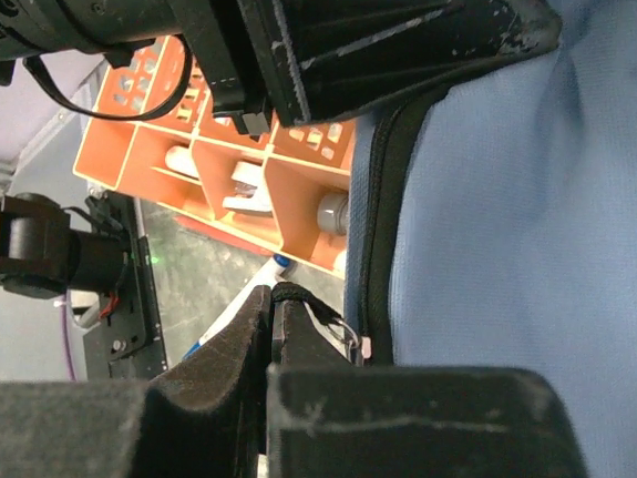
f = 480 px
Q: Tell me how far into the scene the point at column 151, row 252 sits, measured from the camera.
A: 50.8 cm.
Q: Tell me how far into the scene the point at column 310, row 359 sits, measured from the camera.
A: 8.5 cm.
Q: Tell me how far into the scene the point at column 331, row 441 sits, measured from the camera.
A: 3.1 cm.
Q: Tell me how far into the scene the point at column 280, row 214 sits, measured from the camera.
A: 34.6 cm.
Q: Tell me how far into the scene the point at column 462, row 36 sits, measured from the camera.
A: 14.1 cm.
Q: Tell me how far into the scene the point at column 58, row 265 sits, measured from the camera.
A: 42.7 cm.
